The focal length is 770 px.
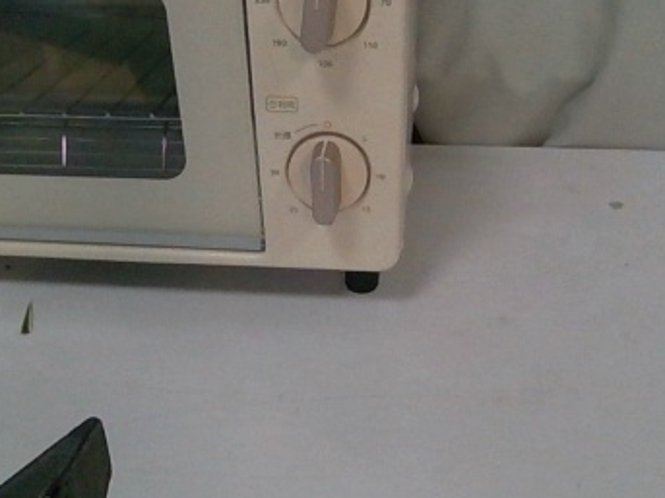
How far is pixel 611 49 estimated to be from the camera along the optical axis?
19.96 inches

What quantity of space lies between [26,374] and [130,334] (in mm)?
50

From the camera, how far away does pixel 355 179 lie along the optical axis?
0.338 meters

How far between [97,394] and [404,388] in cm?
13.2

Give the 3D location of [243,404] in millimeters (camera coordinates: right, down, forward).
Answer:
(-38, 66, 327)

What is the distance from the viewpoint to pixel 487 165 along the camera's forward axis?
52.9 centimetres

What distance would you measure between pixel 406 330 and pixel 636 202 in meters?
0.204

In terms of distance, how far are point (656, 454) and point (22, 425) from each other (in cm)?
25.6

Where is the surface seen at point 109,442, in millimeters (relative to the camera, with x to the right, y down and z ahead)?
(-89, 78, 308)

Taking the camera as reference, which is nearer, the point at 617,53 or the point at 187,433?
the point at 187,433

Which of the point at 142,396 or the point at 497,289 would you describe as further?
the point at 497,289

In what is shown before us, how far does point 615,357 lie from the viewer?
1.153 feet

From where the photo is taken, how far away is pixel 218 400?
32.8 centimetres

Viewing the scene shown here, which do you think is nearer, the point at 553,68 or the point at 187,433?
the point at 187,433

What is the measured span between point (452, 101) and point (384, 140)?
0.760 feet

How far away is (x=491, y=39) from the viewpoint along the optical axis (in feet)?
1.686

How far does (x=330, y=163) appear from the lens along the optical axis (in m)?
0.326

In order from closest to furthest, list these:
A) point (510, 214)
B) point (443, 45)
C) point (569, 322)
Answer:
point (569, 322) → point (510, 214) → point (443, 45)

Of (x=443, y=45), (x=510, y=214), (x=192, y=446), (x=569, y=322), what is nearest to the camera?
(x=192, y=446)

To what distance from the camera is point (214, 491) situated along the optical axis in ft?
0.937

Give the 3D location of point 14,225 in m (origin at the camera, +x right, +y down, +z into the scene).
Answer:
(-0.155, -0.011, 0.379)

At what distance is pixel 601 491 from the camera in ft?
0.929

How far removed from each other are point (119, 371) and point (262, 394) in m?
0.067
